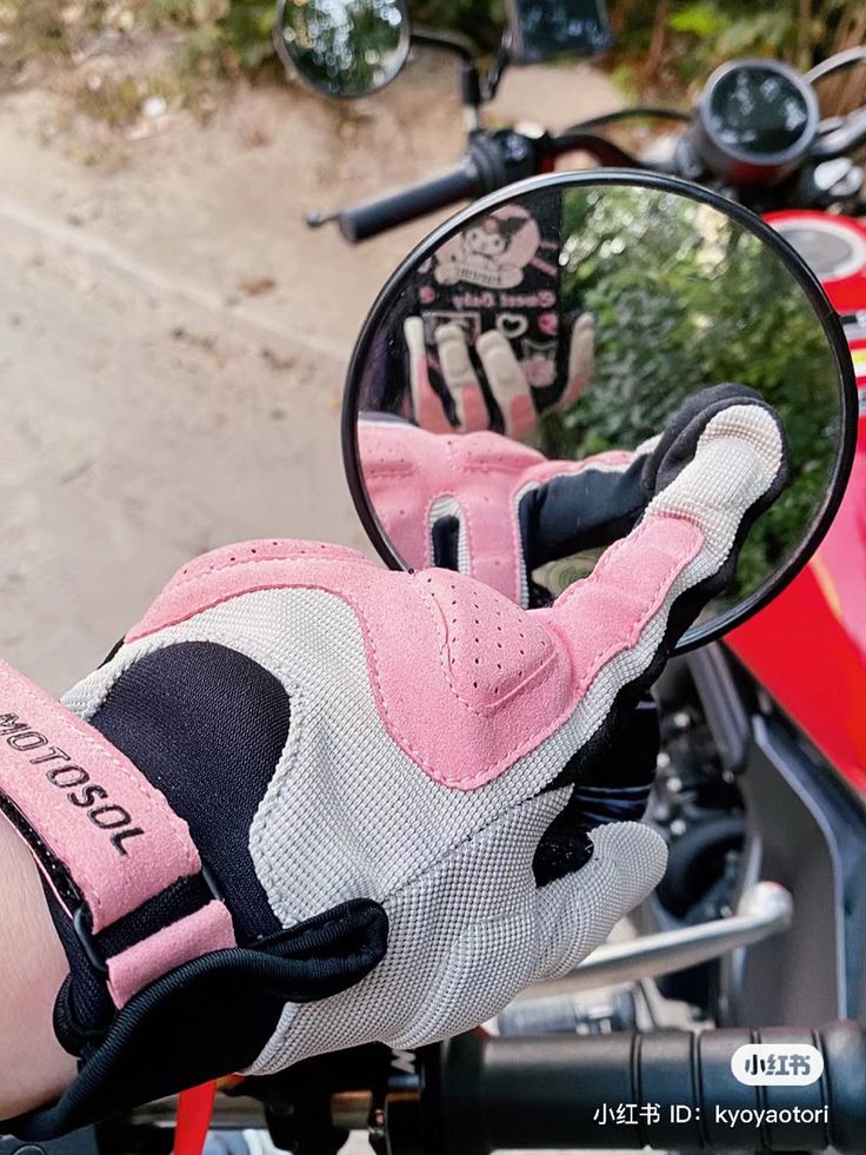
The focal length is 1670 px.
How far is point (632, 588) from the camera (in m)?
0.79
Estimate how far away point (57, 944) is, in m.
0.64
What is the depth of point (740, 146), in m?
1.16
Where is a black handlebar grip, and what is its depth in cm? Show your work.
Location: (413, 201)
Edge pixels: (340, 230), (481, 174)
Size in pixels = sqrt((481 - 340)^2 + (230 - 174)^2) = 152 px
Real size: about 11.0 cm
Distance from the camera = focal length * real size / size in pixels = 1670 * 11.0 / 152 = 120.9 cm
